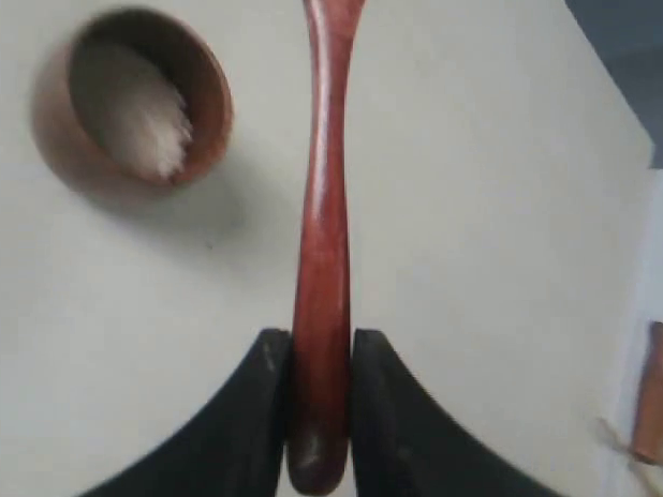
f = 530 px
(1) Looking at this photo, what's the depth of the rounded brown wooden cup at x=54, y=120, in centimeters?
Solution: 20.2 cm or so.
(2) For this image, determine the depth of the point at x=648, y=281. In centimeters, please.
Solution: Somewhere near 59.5 cm.
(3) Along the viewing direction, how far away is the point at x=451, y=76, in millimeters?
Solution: Roughly 431 mm.
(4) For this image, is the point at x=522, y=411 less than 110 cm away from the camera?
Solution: Yes.
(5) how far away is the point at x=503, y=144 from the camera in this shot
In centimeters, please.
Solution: It's about 46.9 cm away.
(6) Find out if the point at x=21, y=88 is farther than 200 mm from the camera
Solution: Yes.
